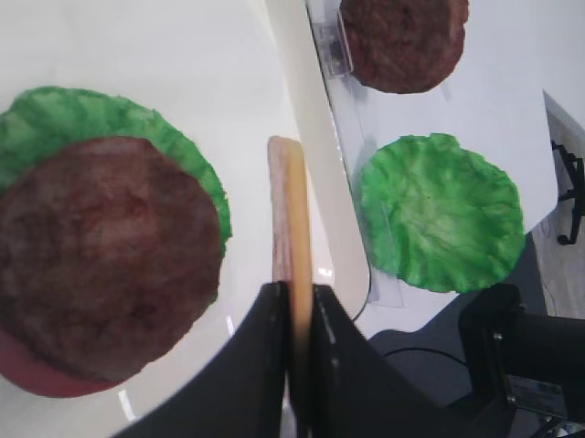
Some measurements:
Query: Say which is more distant from the camera: the point at [346, 206] or the point at [113, 76].
Result: The point at [346, 206].
Query: Say which is more distant from the camera: the point at [192, 411] or the point at [441, 352].
Result: The point at [441, 352].
Query: Say which is more distant from the camera: the patty seen at [101, 247] or the point at [136, 23].
Result: The point at [136, 23].
Query: Say which is more distant from the camera: the point at [562, 420] or the point at [106, 376].
Result: The point at [562, 420].
